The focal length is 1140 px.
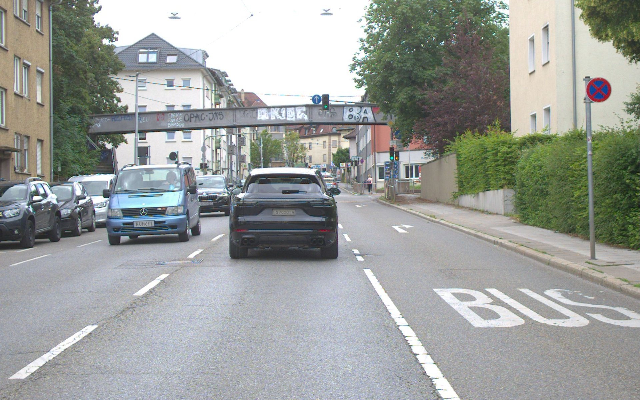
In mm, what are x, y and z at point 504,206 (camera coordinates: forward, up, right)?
(38520, -351, 6292)

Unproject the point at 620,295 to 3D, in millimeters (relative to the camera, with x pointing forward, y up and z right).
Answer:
(14777, -1273, 3912)

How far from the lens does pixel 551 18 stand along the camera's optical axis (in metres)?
41.6

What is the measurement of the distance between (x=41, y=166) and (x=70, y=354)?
35.8 m

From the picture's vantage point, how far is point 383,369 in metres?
8.91

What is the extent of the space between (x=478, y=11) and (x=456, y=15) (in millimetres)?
1439

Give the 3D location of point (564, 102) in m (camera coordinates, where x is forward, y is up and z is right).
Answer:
(39.64, 3.22, 8.55)

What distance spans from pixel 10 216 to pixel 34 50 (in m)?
18.5

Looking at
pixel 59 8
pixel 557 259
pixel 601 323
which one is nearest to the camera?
pixel 601 323

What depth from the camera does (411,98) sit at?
55.7m

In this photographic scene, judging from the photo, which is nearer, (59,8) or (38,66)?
(38,66)

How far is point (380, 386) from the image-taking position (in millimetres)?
8380

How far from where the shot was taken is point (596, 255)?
19668 millimetres

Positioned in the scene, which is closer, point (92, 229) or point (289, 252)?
point (289, 252)

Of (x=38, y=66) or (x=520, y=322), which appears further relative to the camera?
(x=38, y=66)

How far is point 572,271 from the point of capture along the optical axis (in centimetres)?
1832

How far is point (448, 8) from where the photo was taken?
2312 inches

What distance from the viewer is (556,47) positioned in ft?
136

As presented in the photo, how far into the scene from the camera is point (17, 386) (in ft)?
27.0

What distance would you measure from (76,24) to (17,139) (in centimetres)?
1312

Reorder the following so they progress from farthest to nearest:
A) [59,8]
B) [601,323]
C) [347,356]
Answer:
[59,8] > [601,323] > [347,356]

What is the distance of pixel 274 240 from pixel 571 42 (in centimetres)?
2247

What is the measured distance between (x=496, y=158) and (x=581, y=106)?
3.36 m
